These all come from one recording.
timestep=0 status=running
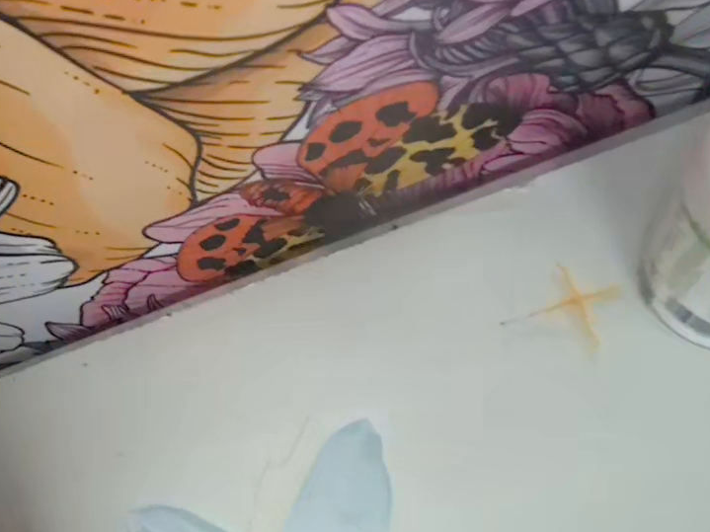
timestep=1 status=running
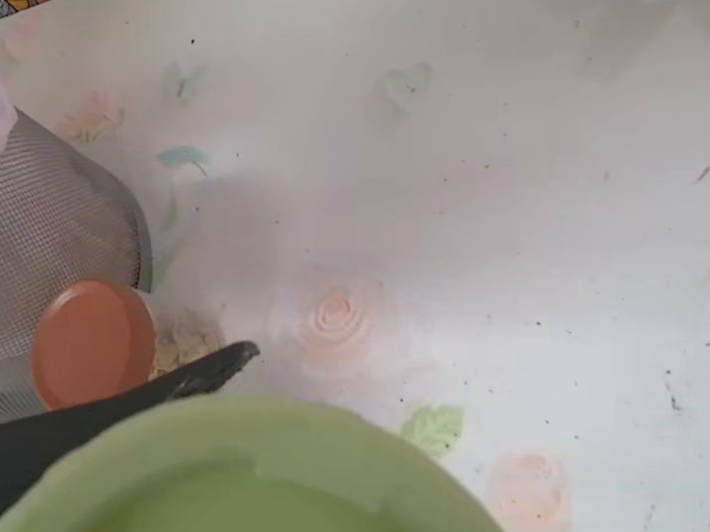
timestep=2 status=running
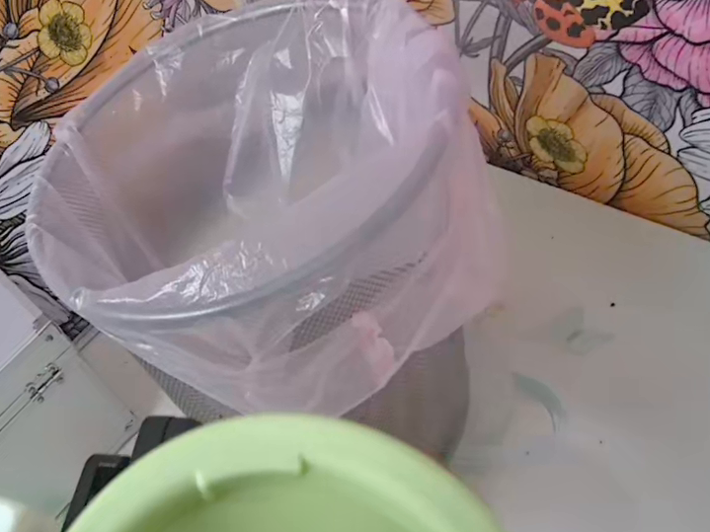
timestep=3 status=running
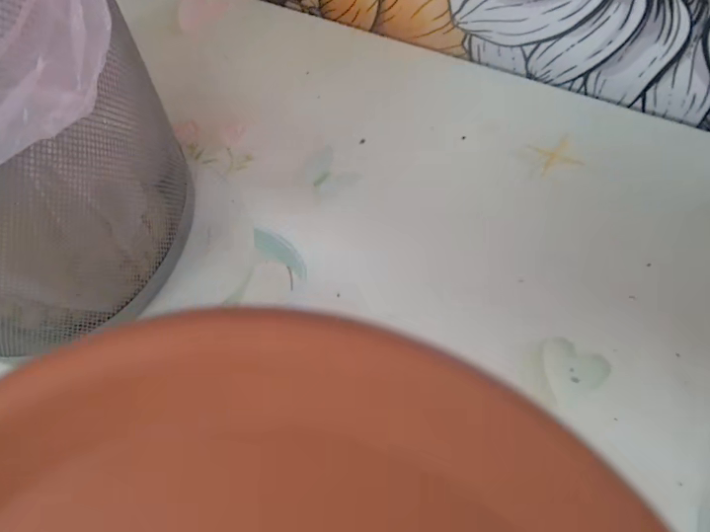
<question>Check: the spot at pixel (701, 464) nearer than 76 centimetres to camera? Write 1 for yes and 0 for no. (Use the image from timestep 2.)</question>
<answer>1</answer>
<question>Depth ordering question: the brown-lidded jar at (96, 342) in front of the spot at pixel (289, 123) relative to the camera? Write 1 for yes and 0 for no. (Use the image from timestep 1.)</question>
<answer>1</answer>
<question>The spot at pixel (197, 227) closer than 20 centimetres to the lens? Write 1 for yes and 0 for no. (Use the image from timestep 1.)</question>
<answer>0</answer>
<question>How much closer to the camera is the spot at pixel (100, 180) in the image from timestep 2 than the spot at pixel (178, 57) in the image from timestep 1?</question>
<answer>12.0 centimetres</answer>
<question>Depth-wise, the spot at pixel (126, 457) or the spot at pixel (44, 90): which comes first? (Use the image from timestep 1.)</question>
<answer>The spot at pixel (126, 457)</answer>
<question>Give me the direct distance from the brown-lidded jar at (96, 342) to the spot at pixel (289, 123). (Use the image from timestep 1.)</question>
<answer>21.2 centimetres</answer>
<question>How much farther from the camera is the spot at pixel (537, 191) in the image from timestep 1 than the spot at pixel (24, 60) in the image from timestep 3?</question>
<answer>18.1 centimetres</answer>
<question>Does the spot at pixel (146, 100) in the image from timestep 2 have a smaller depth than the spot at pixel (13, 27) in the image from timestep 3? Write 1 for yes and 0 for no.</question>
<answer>0</answer>
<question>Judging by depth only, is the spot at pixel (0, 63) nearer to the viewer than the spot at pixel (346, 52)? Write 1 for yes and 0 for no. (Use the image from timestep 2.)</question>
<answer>0</answer>
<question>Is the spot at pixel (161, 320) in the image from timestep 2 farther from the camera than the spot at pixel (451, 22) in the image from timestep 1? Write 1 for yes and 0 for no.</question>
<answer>0</answer>
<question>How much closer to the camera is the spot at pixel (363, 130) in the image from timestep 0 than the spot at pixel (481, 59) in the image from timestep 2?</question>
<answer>39.0 centimetres</answer>
